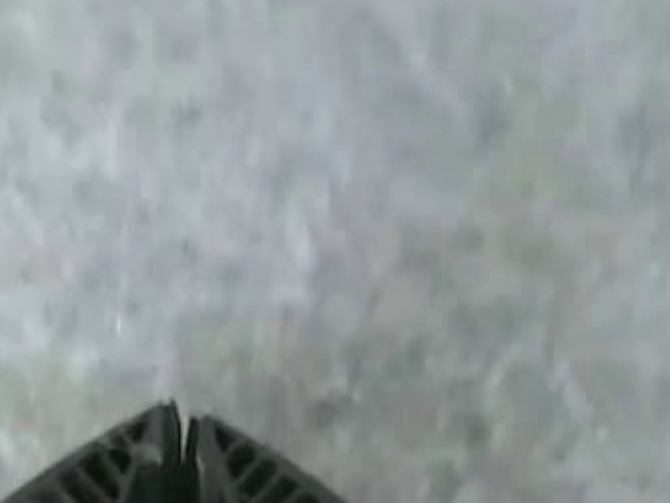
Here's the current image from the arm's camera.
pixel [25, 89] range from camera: 169 millimetres.
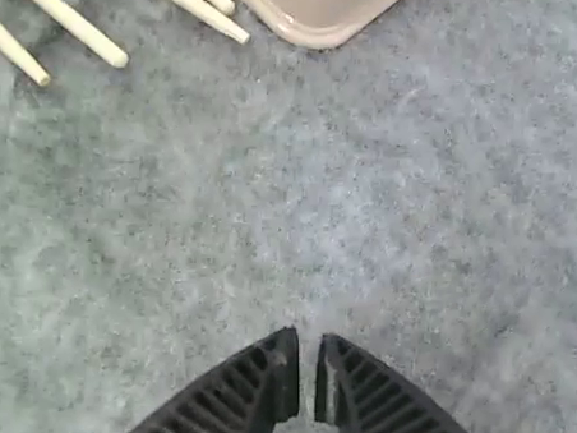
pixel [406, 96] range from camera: 201 millimetres.
